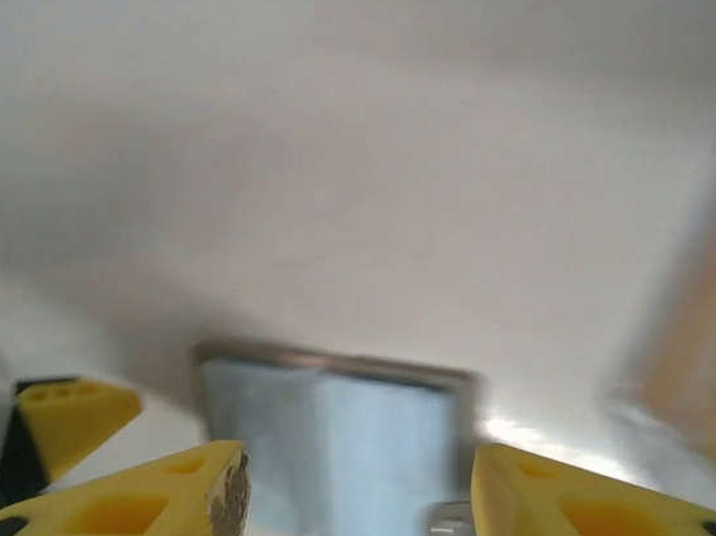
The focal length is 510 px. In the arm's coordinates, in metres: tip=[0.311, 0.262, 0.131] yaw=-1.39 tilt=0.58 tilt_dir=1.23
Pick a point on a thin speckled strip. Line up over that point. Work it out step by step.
Thin speckled strip: at (229, 517)
Going straight down, the gripper lands at: (513, 320)
Gap right in the image ≈ -0.014 m
Gap up in the image ≈ -0.004 m
Image right, in the arm's axes = (cos(yaw), sin(yaw)) = (cos(-1.39), sin(-1.39)) = (0.180, -0.984)
Image up, in the arm's axes = (-sin(yaw), cos(yaw)) = (0.984, 0.180)
Move = gap right * image right + gap up * image up = -0.014 * (0.180, -0.984) + (-0.004) * (0.984, 0.180) = (-0.006, 0.013) m
Target = tip + move = (0.311, 0.262) + (-0.006, 0.013) = (0.305, 0.275) m
Distance to move = sqrt((-0.006)^2 + 0.013^2) = 0.014 m
Lined up already (within 0.02 m)? 0.014 < 0.02, so yes
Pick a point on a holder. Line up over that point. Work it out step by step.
Holder: at (330, 446)
Going straight down, the gripper lands at: (513, 320)
Gap right in the image ≈ -0.079 m
Gap up in the image ≈ -0.070 m
Image right, in the arm's axes = (cos(yaw), sin(yaw)) = (cos(-1.39), sin(-1.39)) = (0.180, -0.984)
Image up, in the arm's axes = (-sin(yaw), cos(yaw)) = (0.984, 0.180)
Move = gap right * image right + gap up * image up = -0.079 * (0.180, -0.984) + (-0.070) * (0.984, 0.180) = (-0.083, 0.065) m
Target = tip + move = (0.311, 0.262) + (-0.083, 0.065) = (0.228, 0.327) m
Distance to move = sqrt((-0.083)^2 + 0.065^2) = 0.105 m
Lined up already (within 0.02 m)? 0.105 >= 0.02, so no
